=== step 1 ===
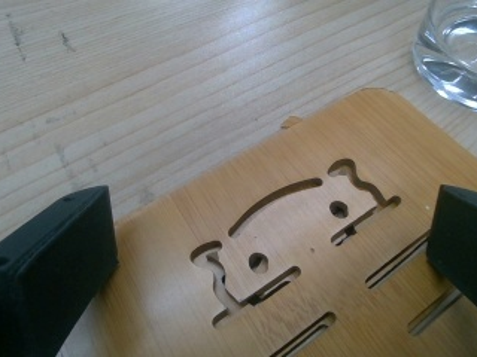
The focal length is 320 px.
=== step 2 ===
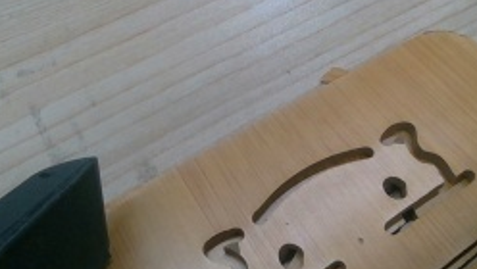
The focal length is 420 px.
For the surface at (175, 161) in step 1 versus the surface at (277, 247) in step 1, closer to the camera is the surface at (277, 247) in step 1.
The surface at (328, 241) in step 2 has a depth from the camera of 89 millimeters.
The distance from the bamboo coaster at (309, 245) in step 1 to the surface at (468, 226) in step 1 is 38 millimeters.
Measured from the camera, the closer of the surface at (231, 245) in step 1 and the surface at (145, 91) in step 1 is the surface at (231, 245) in step 1.
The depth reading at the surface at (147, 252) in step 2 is 91 millimeters.
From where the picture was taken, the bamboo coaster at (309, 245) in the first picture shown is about 90 millimeters away.
